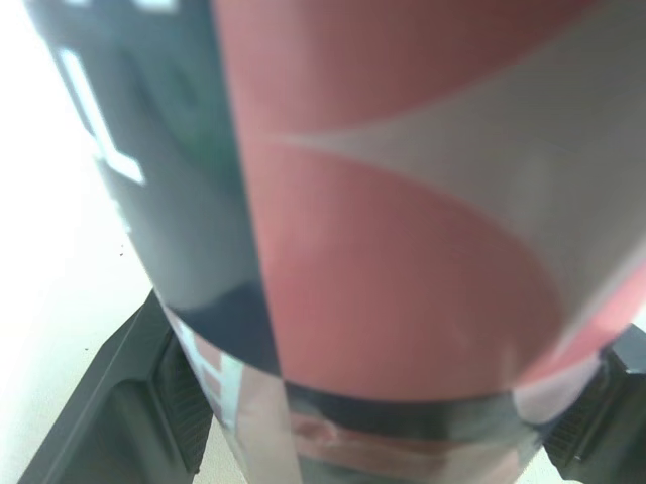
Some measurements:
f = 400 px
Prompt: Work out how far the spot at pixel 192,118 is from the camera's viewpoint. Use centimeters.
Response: ~4.3 centimeters

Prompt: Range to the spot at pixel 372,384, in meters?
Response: ~0.056 meters

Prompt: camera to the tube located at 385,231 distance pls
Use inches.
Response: ~1.8 inches

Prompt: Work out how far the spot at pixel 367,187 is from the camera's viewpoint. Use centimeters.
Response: ~4.3 centimeters

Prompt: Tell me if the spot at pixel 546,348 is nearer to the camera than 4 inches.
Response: yes

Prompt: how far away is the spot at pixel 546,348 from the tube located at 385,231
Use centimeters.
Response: ~3.1 centimeters

